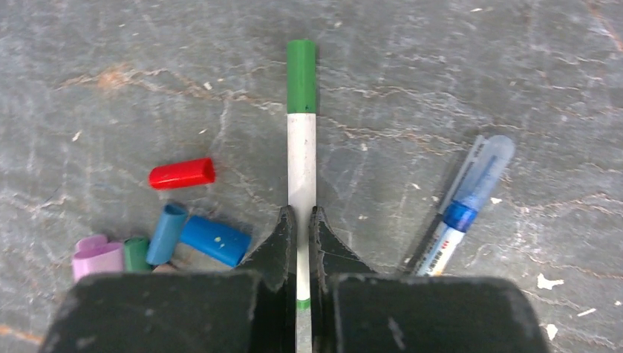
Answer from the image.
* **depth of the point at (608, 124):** 0.134 meters
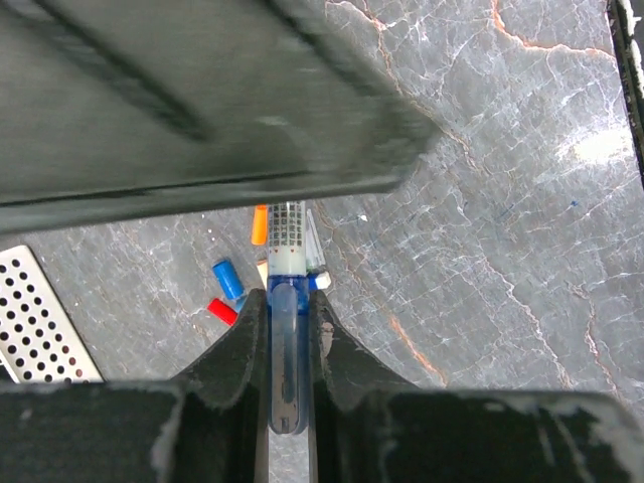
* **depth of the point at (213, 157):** 0.065 meters
